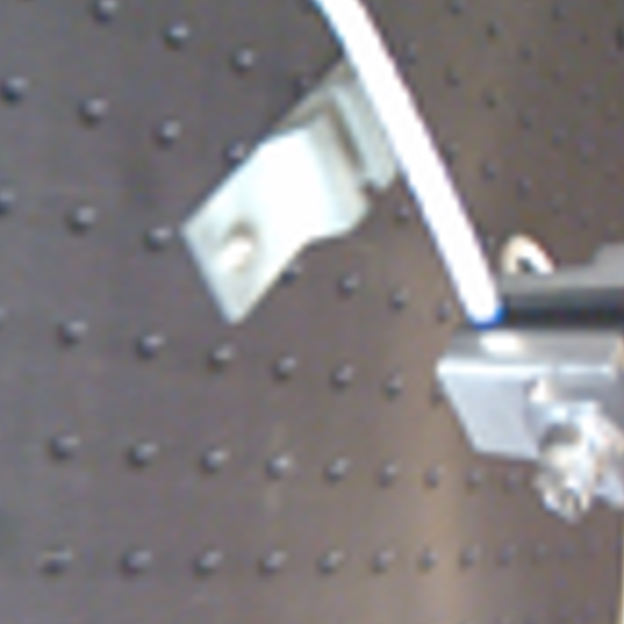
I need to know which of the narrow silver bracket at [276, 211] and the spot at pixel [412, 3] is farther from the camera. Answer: The spot at pixel [412, 3].
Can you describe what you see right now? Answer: I see a blurry close-up of a dark surface covered in small round bumps, with a pale bent metal bracket, a white rod-like piece and a silvery metal part with a fastener on the right.
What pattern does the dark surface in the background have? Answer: It has rows of small, evenly spaced round dots.
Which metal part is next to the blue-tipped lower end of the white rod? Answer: The silvery metal part with the fastener on the right is next to it.
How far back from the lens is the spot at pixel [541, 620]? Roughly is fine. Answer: 33 centimetres.
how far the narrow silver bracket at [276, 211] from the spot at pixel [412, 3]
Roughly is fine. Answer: 9 centimetres.
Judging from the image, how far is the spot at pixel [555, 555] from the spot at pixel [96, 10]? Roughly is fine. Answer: 26 centimetres.
